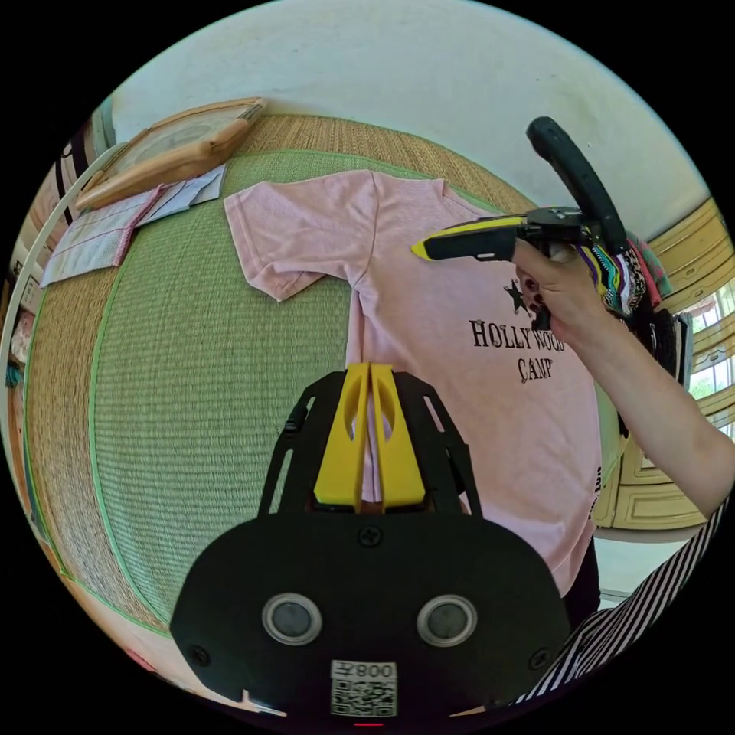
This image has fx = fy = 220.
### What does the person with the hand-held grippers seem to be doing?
They seem to be laying out or folding a garment using the grippers.

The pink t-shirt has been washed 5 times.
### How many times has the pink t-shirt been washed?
5 times

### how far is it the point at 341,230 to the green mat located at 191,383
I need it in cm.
26.8

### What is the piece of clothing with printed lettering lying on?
A green woven mat

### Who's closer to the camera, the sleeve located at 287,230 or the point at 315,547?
point at 315,547

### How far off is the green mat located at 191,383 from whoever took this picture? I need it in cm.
17.7

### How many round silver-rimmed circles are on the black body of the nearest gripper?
Two

